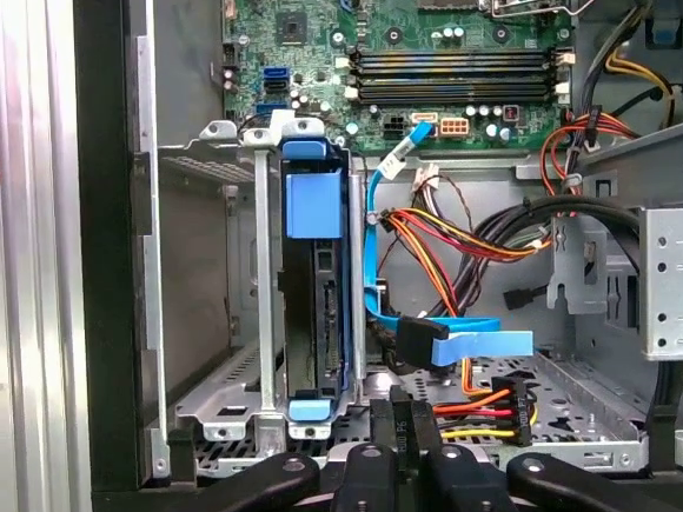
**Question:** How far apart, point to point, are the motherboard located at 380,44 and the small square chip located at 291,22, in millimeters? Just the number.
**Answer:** 64

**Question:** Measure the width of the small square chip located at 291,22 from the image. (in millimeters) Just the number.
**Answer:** 21

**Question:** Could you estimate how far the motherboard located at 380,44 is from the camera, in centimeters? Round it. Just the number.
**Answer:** 33

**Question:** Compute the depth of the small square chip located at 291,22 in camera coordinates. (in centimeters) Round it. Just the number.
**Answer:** 32

